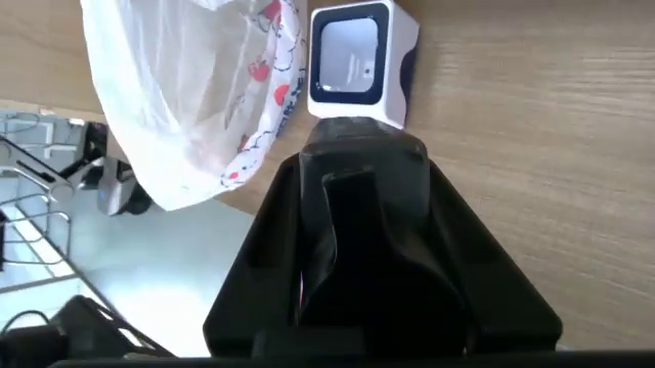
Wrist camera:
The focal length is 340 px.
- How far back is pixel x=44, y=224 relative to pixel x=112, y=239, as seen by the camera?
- Depth difference is 0.53 m.
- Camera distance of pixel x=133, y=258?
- Pixel x=133, y=258 sits about 2.11 m away.
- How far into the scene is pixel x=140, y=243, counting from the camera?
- Pixel x=140, y=243 sits about 2.07 m away.
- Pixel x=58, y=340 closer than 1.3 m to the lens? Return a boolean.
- True
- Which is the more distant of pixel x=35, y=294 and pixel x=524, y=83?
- Probably pixel x=35, y=294.
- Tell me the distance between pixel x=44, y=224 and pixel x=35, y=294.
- They're about 0.75 m apart.
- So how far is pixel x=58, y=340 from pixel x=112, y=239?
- Approximately 1.91 m.
